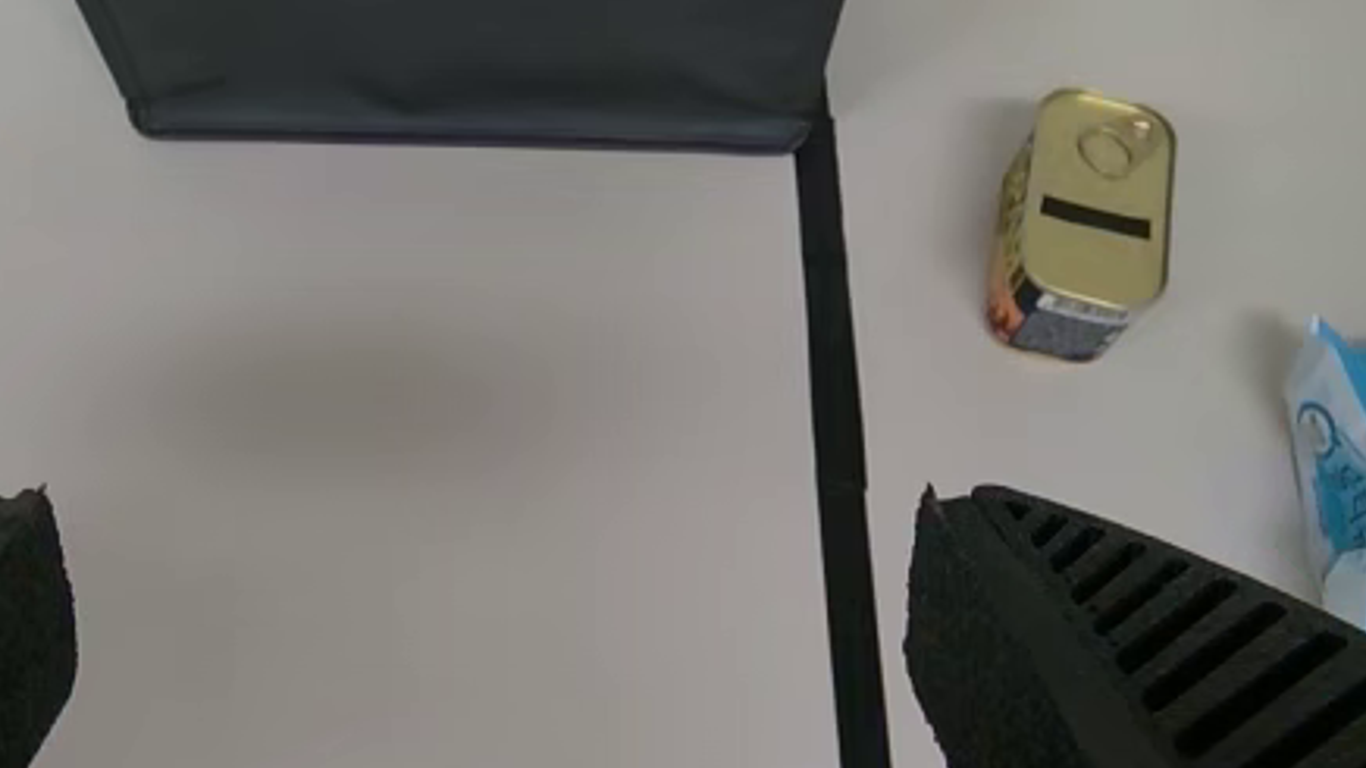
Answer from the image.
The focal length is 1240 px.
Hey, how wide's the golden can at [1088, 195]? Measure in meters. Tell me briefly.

The real-world width of the golden can at [1088, 195] is close to 0.061 meters.

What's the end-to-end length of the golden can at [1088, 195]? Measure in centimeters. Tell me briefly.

The true length of the golden can at [1088, 195], not its pixel size, is 10.9 centimeters.

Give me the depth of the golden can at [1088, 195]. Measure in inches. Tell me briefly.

The camera sees the golden can at [1088, 195] at a depth of 18.7 inches.

